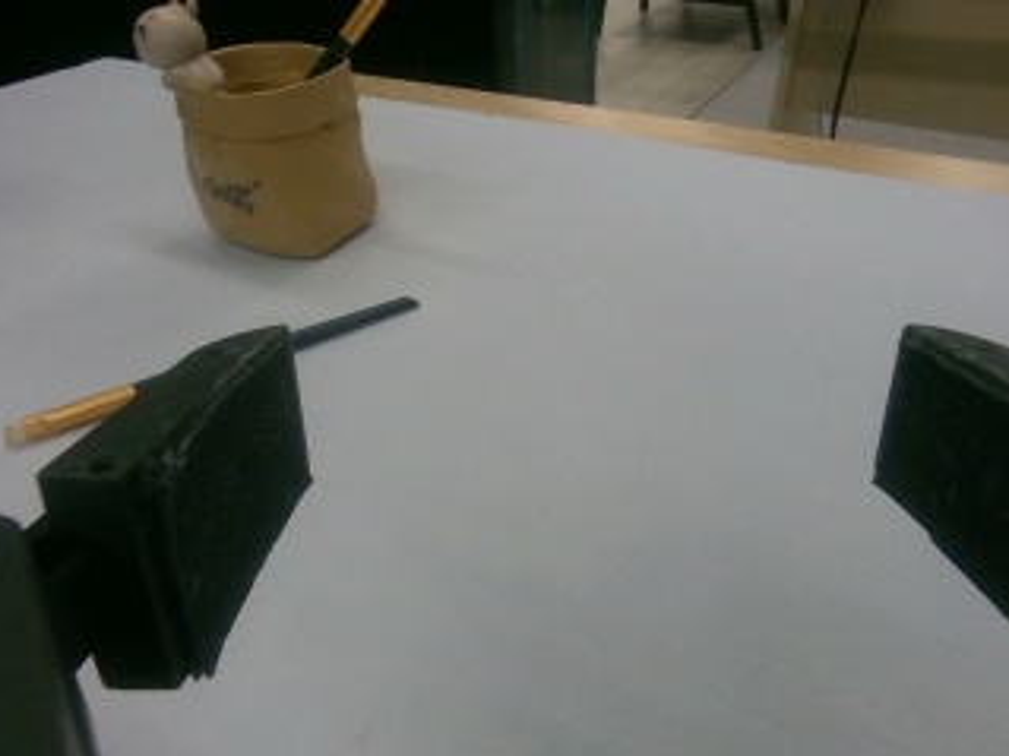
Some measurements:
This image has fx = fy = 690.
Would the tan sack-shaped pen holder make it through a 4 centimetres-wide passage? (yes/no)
no
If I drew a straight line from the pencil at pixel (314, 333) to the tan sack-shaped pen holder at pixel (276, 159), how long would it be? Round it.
approximately 8 centimetres
